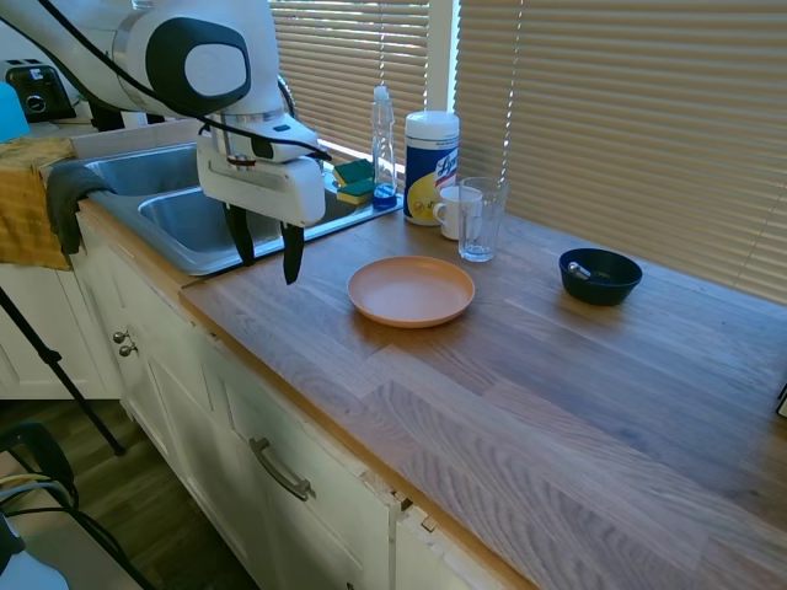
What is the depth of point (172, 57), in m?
0.42
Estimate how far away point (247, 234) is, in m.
0.68
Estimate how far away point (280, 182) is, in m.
0.56
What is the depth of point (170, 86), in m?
0.43
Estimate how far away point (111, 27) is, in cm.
44.4
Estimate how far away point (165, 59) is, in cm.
42.2
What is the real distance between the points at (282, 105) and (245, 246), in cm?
20.9
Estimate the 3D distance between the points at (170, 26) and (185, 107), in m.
0.07
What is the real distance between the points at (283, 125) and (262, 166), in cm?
5.2
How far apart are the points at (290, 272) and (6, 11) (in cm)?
36.5
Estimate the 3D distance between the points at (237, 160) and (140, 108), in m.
0.12
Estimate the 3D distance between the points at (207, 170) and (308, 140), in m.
0.17
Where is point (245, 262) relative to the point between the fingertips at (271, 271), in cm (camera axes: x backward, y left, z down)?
-0.9, 3.9, -1.3
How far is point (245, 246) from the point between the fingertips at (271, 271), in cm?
5.0
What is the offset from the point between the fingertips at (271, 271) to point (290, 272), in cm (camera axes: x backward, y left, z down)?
4.0, -3.6, 0.4
